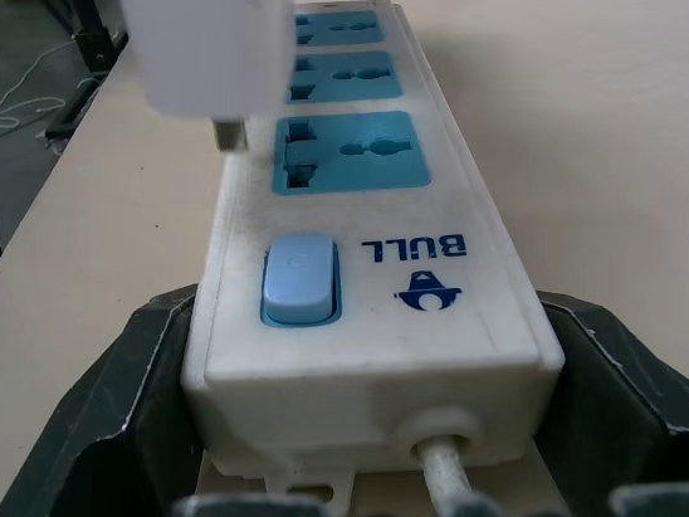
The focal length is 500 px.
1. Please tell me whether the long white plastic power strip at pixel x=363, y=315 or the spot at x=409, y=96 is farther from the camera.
The spot at x=409, y=96.
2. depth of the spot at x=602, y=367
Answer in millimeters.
Approximately 66 mm.
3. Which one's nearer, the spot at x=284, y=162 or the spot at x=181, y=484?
The spot at x=181, y=484.
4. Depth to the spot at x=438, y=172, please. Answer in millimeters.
Approximately 101 mm.
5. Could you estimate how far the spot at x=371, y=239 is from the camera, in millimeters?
Approximately 85 mm.
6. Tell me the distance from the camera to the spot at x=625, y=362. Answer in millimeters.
Approximately 66 mm.
